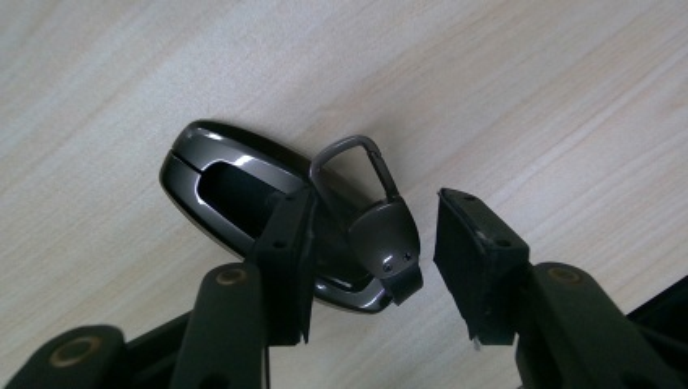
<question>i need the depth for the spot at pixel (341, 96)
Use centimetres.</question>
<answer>It's about 11.9 centimetres away.</answer>
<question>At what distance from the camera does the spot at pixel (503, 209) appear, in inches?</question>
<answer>It's about 5.3 inches away.</answer>
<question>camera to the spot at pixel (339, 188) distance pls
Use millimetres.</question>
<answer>The depth is 104 millimetres.</answer>
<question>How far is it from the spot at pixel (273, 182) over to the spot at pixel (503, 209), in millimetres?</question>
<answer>About 91 millimetres, straight-line.</answer>
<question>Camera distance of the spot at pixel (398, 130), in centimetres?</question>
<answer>Depth: 12.4 centimetres.</answer>
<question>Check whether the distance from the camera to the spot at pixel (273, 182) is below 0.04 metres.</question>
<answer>Nope</answer>
